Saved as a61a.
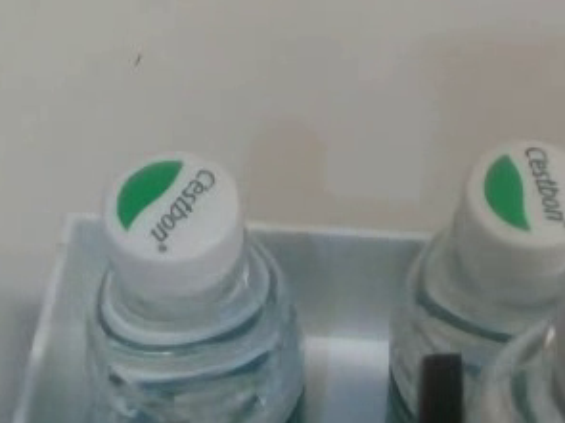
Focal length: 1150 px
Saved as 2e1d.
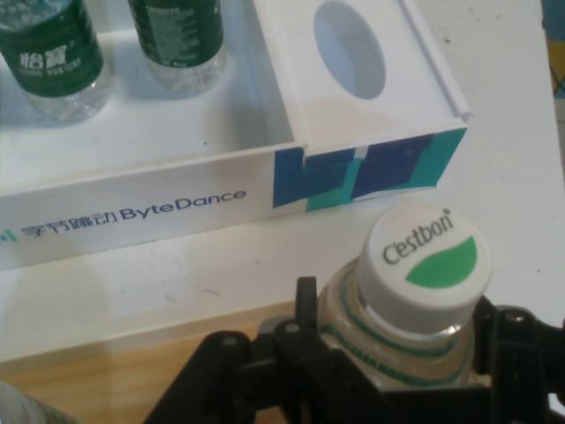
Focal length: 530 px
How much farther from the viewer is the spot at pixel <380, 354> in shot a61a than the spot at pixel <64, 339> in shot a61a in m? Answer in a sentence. The spot at pixel <380, 354> in shot a61a is farther from the camera than the spot at pixel <64, 339> in shot a61a by 0.062 m.
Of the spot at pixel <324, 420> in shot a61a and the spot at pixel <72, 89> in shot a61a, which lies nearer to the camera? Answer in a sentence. Between the spot at pixel <324, 420> in shot a61a and the spot at pixel <72, 89> in shot a61a, the one more in the foreground is the spot at pixel <324, 420> in shot a61a.
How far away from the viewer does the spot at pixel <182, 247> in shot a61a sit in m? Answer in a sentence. The camera depth at the spot at pixel <182, 247> in shot a61a is 0.263 m.
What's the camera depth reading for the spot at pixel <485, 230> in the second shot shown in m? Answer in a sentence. As far as I can tell, the spot at pixel <485, 230> in the second shot shown is 0.368 m from the camera.
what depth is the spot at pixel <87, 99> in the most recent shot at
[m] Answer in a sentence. The image puts the spot at pixel <87, 99> in the most recent shot at a depth of 0.373 m.
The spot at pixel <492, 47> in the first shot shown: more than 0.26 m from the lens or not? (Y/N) Y
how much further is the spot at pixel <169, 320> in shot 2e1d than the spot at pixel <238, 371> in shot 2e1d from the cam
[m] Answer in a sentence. The depth gap between the spot at pixel <238, 371> in shot 2e1d and the farther spot at pixel <169, 320> in shot 2e1d is 0.198 m.
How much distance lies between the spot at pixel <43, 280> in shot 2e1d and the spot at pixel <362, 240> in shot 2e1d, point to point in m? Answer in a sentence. Going straight from the spot at pixel <43, 280> in shot 2e1d to the spot at pixel <362, 240> in shot 2e1d covers 0.203 m.
